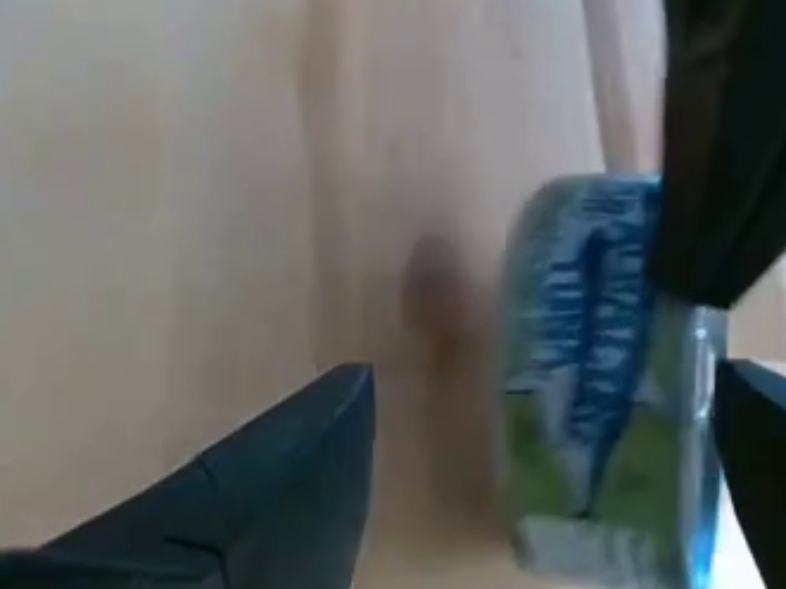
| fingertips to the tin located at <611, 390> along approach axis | 0.01 metres |
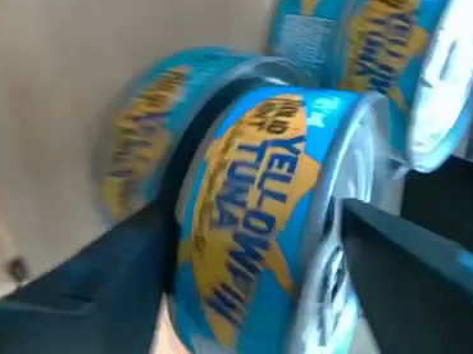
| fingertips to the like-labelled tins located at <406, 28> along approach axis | 0.05 metres |
